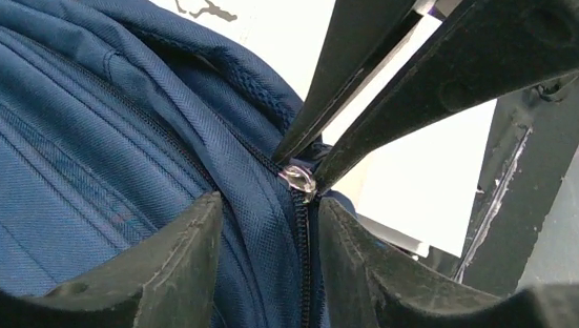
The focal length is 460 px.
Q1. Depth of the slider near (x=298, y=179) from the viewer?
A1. Roughly 0.159 meters.

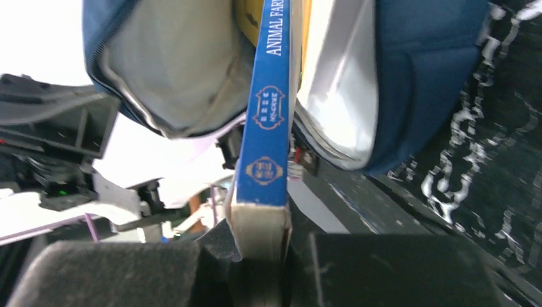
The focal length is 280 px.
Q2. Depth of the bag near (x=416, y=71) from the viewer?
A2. Roughly 0.204 meters.

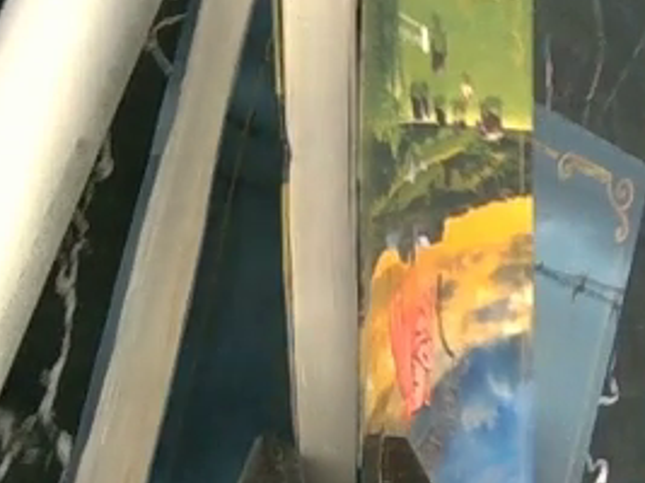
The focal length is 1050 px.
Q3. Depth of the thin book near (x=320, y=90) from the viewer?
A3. Roughly 0.123 meters.

